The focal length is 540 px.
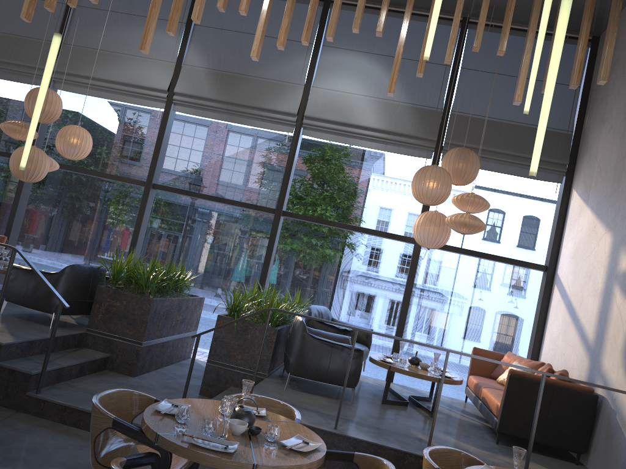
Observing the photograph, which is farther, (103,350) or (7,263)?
(7,263)

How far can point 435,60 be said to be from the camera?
312 inches

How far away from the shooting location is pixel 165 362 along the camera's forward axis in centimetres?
693

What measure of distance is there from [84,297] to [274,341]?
2282mm

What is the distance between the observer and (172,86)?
8369 millimetres

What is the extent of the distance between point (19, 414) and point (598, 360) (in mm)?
5442

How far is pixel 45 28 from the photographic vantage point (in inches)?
345

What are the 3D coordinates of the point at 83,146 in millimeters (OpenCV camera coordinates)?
(-3112, -1197, 7349)

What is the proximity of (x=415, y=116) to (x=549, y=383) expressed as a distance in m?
4.19

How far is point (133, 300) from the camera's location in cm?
618

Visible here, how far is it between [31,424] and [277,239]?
4210 millimetres

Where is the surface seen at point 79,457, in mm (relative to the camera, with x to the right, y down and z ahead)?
(-1774, 1695, 4113)

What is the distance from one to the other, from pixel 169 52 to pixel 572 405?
7.28 metres

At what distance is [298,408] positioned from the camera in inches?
192

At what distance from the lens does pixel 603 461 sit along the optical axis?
15.8 ft

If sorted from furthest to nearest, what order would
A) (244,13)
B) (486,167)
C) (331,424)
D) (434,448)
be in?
(486,167) → (244,13) → (331,424) → (434,448)

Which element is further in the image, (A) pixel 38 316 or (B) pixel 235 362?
(A) pixel 38 316

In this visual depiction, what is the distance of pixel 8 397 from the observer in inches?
189

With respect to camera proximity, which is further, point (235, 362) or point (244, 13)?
point (235, 362)

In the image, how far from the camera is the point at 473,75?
308 inches

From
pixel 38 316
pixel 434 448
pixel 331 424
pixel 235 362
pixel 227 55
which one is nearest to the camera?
pixel 434 448

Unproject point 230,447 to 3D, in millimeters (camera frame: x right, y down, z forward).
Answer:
(-434, 1119, 2839)

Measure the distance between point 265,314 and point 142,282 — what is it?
4.83 ft
